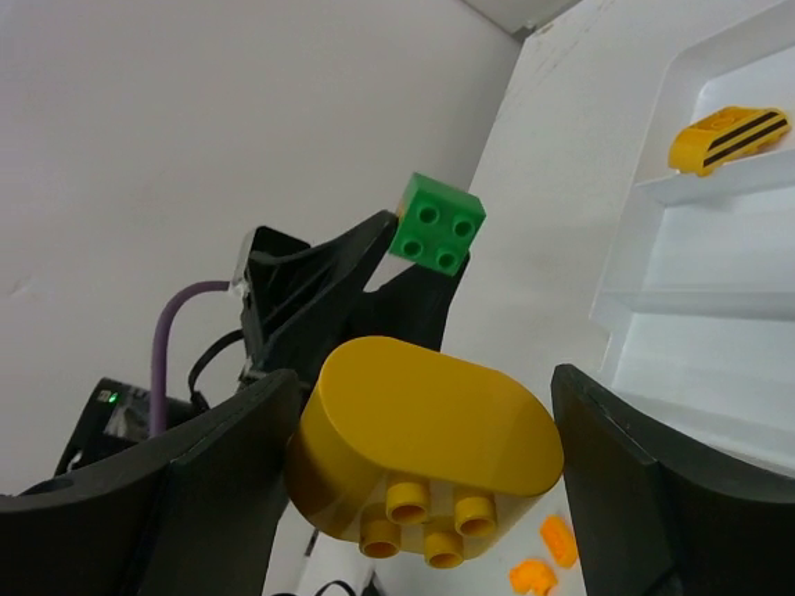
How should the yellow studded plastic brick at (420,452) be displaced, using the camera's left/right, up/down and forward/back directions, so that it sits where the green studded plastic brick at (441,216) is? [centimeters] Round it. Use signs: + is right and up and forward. [0, 6, 11]
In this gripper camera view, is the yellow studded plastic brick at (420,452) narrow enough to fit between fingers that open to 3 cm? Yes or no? no
